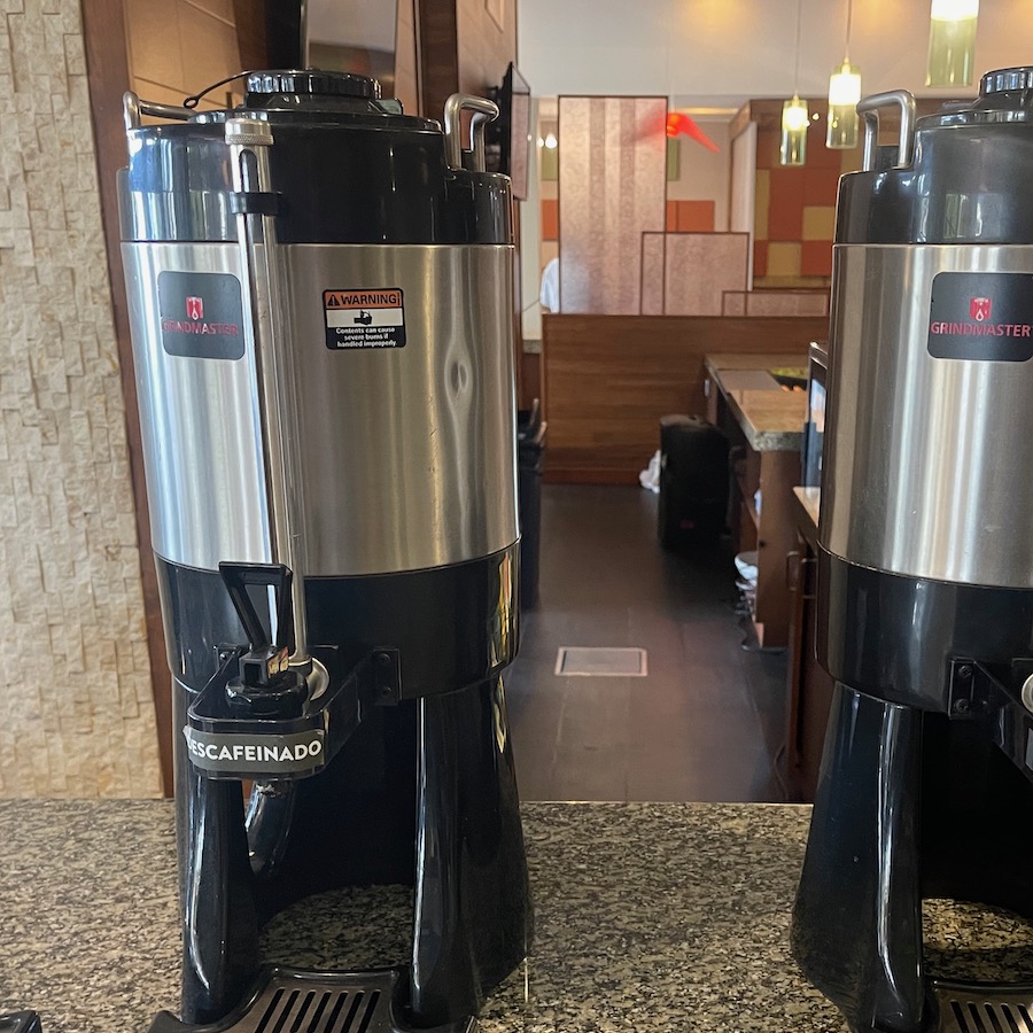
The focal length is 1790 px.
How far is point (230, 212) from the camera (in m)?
0.875
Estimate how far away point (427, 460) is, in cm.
94.6
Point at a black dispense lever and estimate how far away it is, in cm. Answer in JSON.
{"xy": [279, 691], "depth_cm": 88.2}
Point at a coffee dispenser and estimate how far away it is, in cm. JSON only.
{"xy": [1026, 643], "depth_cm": 93.7}
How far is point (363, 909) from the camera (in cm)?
117.5
